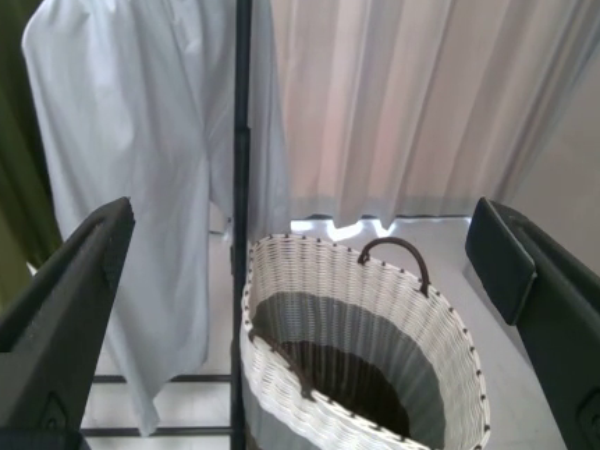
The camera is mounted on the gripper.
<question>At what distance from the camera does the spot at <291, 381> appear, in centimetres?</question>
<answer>68 centimetres.</answer>
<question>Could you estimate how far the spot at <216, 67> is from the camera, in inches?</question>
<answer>25 inches.</answer>
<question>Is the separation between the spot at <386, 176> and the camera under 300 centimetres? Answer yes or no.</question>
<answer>Yes.</answer>
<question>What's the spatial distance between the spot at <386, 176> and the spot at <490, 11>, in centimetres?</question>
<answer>60 centimetres.</answer>
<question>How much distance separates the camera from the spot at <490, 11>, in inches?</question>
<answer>54 inches.</answer>
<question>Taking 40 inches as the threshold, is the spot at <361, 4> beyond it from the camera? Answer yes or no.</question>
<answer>Yes.</answer>
